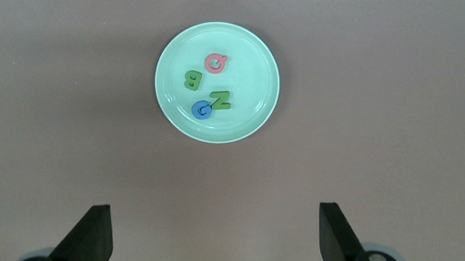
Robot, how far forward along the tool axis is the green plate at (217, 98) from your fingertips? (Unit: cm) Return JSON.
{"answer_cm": 42.2}
